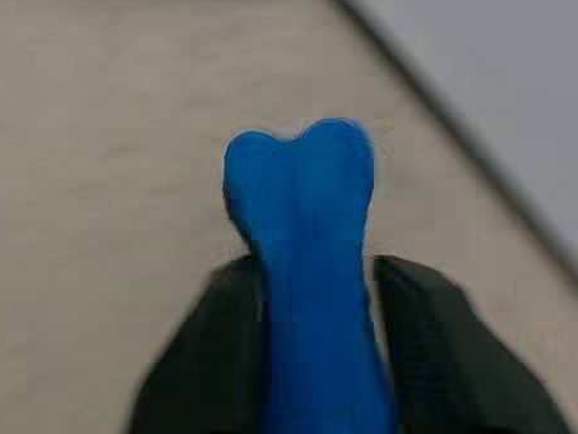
Distance of the spot at pixel [115, 60] from the lens in cm? Answer in JSON. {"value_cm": 15.8}
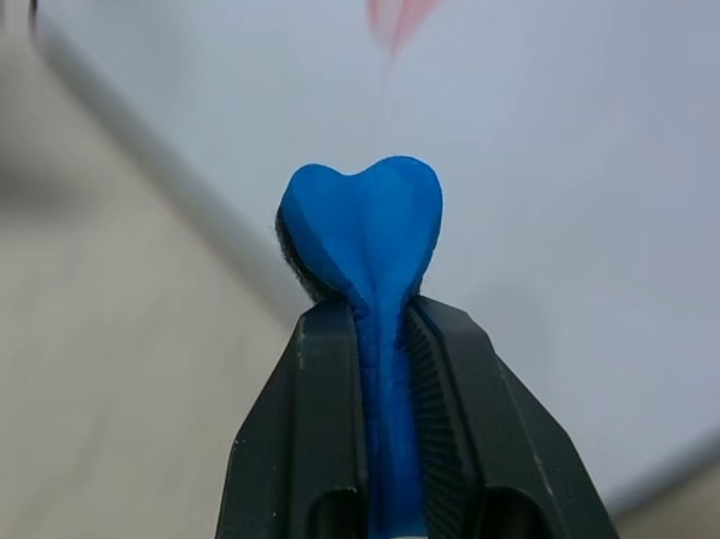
Distance of the spot at pixel [475, 499] from the lens in cm? Answer in JSON. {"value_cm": 6.2}
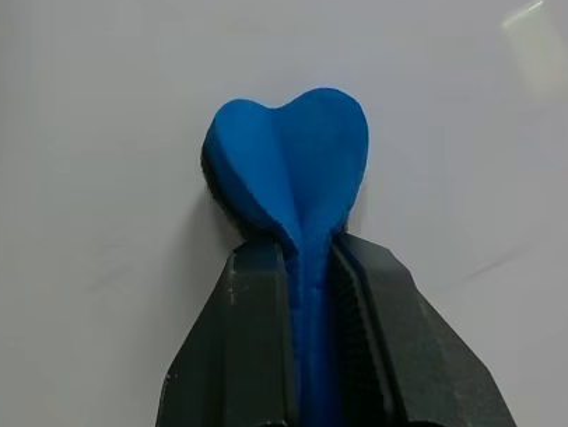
Distance of the spot at pixel [142, 160] from the lens in cm? Answer in JSON. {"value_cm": 11.8}
